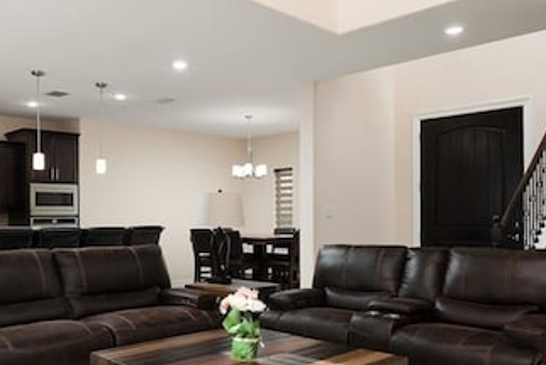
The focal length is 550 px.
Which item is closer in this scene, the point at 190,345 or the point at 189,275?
the point at 190,345

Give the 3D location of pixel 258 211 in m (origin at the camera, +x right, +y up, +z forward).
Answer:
(-0.31, -0.55, 10.09)

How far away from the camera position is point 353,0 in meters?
4.65

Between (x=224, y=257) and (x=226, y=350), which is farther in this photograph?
(x=224, y=257)

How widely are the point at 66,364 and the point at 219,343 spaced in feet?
3.30

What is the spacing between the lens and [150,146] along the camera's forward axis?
894cm

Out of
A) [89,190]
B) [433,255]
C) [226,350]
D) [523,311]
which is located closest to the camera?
[226,350]

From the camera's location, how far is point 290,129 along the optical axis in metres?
9.59

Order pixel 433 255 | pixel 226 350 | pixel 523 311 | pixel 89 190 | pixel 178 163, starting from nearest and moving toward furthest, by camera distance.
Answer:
pixel 226 350 < pixel 523 311 < pixel 433 255 < pixel 89 190 < pixel 178 163

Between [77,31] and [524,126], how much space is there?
5.19 metres

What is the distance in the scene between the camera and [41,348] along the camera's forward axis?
2.97m

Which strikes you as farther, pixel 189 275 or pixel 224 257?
pixel 189 275

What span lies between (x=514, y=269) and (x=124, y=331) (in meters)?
2.56

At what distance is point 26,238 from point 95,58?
1823 mm

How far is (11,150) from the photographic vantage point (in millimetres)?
7453

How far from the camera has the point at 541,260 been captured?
3680 mm

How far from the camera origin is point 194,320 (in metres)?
3.86

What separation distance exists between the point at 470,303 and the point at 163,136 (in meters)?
6.44

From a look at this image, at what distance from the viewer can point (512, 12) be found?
449cm

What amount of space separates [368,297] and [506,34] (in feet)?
8.45

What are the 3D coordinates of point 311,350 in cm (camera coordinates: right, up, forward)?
(19, -87, 279)

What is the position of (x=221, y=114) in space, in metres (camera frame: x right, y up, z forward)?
(-0.79, 0.98, 8.07)

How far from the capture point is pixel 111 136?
27.5ft
